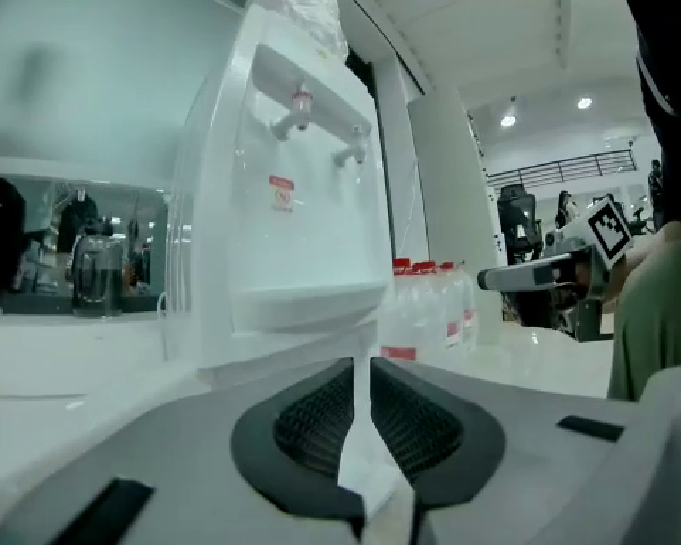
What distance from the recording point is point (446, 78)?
218.5 cm

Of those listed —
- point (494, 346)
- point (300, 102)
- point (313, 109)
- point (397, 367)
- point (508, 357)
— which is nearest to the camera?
point (397, 367)

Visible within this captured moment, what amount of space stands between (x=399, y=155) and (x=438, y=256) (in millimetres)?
916

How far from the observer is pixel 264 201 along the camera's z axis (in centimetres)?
22.8

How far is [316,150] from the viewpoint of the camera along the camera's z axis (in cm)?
29.9

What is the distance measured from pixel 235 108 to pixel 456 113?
5.872 feet

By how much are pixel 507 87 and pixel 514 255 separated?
258.3 centimetres

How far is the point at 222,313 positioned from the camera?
0.169 m

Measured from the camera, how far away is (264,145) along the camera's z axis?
0.227m

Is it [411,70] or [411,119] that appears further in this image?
[411,70]

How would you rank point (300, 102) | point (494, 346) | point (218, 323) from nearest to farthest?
point (218, 323) < point (300, 102) < point (494, 346)

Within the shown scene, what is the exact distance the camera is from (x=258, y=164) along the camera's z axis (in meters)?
0.222

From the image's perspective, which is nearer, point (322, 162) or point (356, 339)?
point (322, 162)

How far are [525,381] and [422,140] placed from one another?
1722 mm

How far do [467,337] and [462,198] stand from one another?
92.6cm

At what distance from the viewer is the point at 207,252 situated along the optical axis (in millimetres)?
163

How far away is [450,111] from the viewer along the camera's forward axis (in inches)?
49.71

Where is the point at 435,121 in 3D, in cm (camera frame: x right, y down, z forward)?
(74.1, -120.8, 135.8)

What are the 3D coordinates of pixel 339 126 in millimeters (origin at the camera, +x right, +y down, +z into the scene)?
(-7, -263, 336)

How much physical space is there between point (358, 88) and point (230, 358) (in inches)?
19.69

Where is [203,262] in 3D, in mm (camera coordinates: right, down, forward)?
(-112, -7, 160)

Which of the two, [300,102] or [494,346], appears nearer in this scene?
[300,102]

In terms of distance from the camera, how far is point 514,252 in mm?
2564
